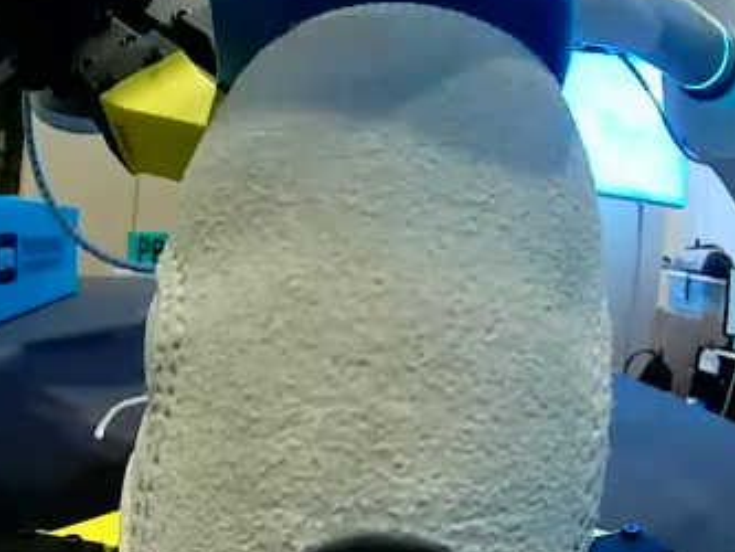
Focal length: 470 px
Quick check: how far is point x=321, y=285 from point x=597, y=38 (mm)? approx 554 millimeters
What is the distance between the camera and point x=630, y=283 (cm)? 214.0 centimeters from the camera.
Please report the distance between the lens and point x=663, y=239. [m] Maybe 2.617 meters.
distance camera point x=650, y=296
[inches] It's about 101.5 inches away.
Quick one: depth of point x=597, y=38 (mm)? Point x=597, y=38 sits about 441 millimeters away.
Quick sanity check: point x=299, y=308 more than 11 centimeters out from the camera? no
